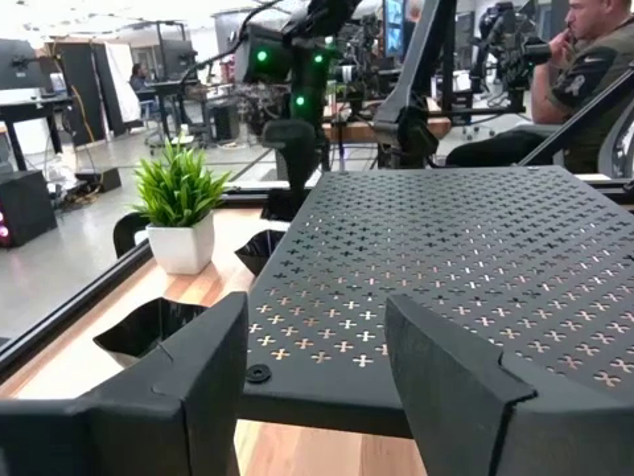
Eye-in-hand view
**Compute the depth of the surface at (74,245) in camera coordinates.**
325.2 cm.

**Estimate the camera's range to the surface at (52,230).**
357.2 cm.

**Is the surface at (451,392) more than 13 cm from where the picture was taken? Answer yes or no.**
No.

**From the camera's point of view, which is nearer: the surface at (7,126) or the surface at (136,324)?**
The surface at (136,324).

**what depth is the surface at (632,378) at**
15.9 cm.

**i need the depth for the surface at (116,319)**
47.5 cm.

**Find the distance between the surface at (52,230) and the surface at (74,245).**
52.5 cm.

